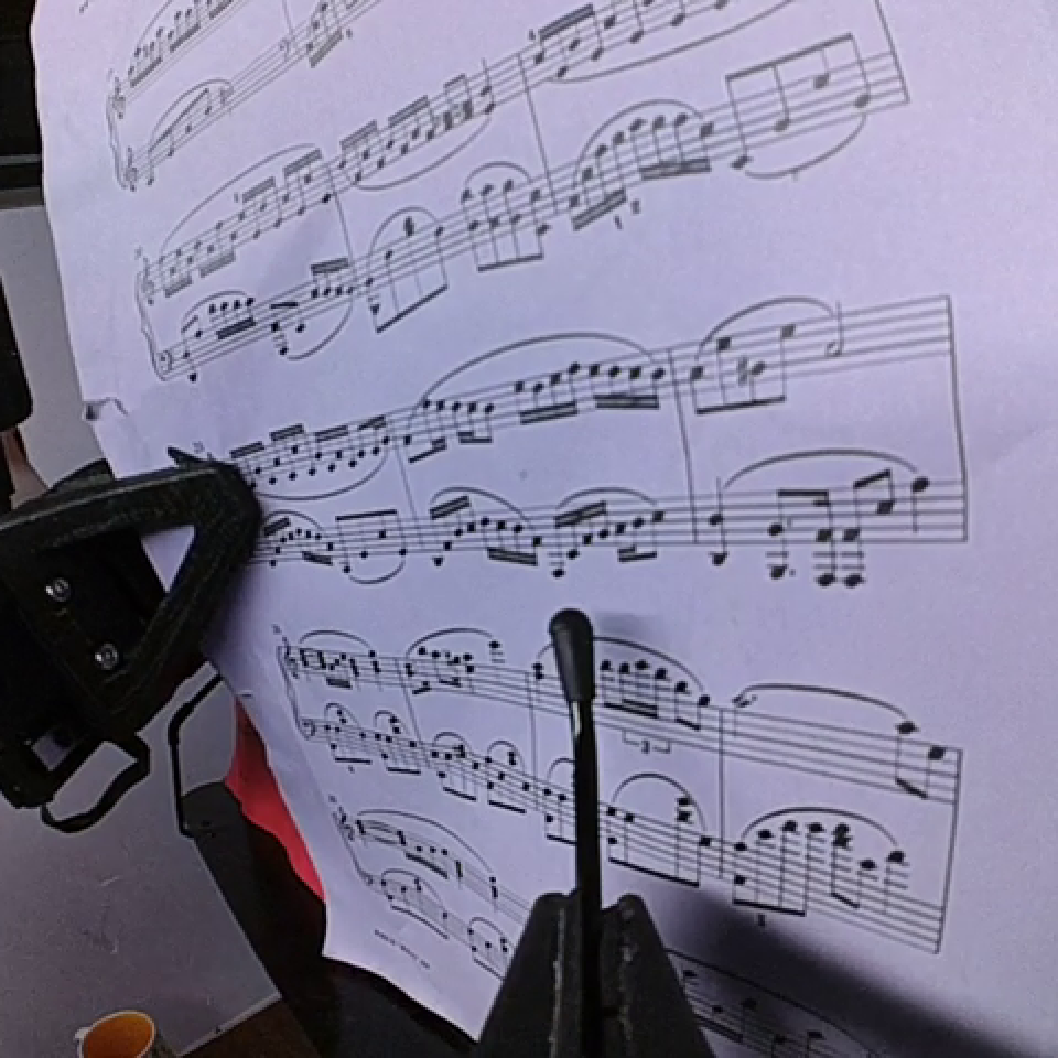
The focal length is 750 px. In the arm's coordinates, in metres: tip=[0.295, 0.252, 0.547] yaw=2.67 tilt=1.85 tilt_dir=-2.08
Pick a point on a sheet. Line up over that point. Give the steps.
Sheet: at (772, 336)
Where the gripper would land: (592, 924)
Error right in the image ≈ 0.033 m
Error up in the image ≈ -0.002 m
Image right, in the arm's axes = (cos(yaw), sin(yaw)) = (cos(2.67), sin(2.67)) = (-0.891, 0.454)
Image up, in the arm's axes = (-sin(yaw), cos(yaw)) = (-0.454, -0.891)
Move = error right · image right + error up · image up = 0.033 · (-0.891, 0.454) + (-0.002) · (-0.454, -0.891) = (-0.028, 0.017) m
New position = tip + move = (0.295, 0.252) + (-0.028, 0.017) = (0.267, 0.269) m
Distance to move = √((-0.028)² + 0.017²) = 0.033 m
Already lined up (within 0.02 m)? 0.033 ≥ 0.02, so no
